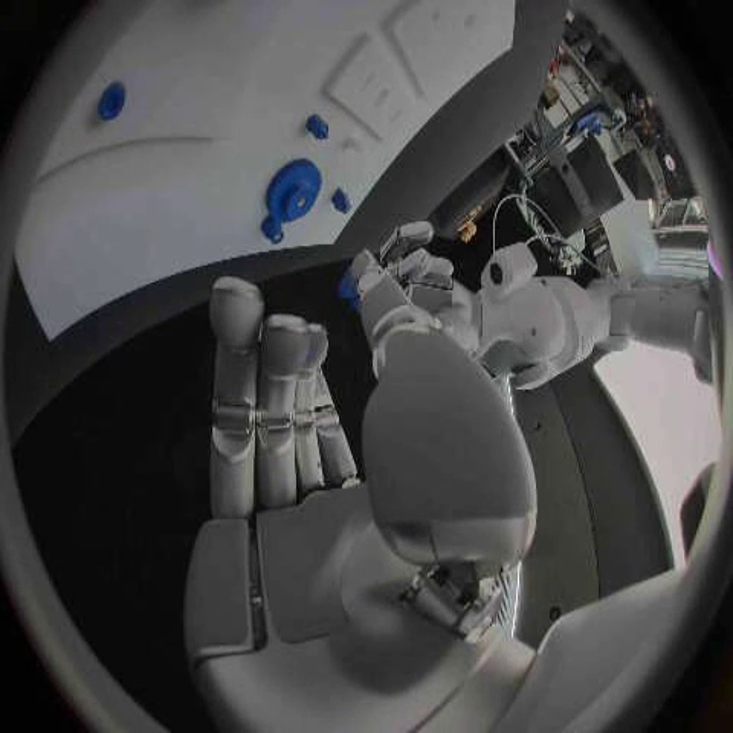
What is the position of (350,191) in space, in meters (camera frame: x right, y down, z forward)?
(-0.014, -0.195, 0.249)

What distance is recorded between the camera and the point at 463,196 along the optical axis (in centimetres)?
112.0

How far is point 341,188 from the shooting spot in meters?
0.231

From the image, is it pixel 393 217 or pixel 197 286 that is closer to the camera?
pixel 197 286

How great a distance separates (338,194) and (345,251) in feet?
0.684

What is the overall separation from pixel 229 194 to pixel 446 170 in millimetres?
472

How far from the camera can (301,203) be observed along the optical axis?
0.183 metres

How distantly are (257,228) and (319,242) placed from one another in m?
0.139

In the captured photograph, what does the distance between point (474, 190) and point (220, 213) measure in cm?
151.4

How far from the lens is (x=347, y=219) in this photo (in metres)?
0.307

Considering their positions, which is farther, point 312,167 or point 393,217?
point 393,217

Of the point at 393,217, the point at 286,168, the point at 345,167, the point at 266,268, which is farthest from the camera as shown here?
the point at 393,217

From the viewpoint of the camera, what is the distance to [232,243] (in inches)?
6.92

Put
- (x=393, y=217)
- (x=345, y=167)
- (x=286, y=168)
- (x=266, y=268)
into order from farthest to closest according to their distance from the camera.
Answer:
1. (x=393, y=217)
2. (x=266, y=268)
3. (x=345, y=167)
4. (x=286, y=168)

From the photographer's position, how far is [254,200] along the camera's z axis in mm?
154

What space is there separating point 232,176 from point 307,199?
0.080 meters

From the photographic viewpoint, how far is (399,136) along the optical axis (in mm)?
199

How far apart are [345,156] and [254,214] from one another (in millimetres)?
112

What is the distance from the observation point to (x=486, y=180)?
0.968 m

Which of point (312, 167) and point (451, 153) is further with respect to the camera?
point (451, 153)

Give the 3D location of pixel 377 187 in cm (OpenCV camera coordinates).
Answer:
(2.8, -23.5, 28.9)

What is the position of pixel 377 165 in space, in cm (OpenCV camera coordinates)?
(2.4, -21.9, 23.1)

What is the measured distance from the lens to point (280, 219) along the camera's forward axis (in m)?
0.186
